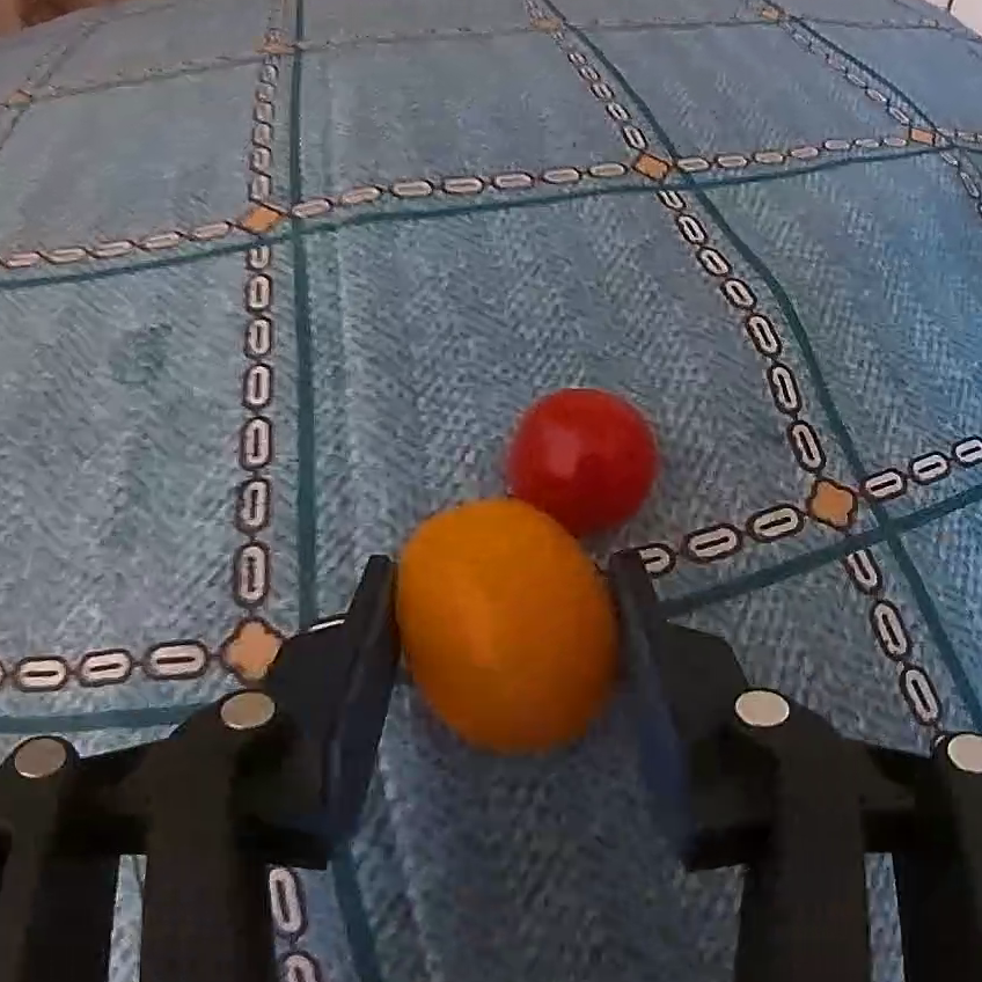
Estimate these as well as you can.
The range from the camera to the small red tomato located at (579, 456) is 13 cm.
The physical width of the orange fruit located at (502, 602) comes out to 3 cm.
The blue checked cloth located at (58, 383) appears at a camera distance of 16 cm.
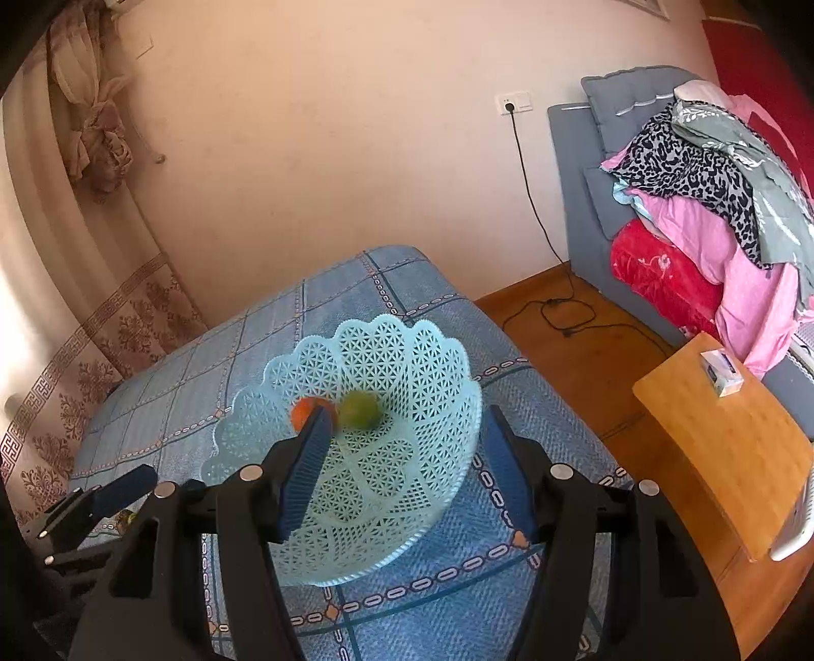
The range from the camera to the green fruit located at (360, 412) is 24 cm.
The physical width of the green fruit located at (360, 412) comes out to 3 cm.
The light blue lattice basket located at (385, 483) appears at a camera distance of 20 cm.
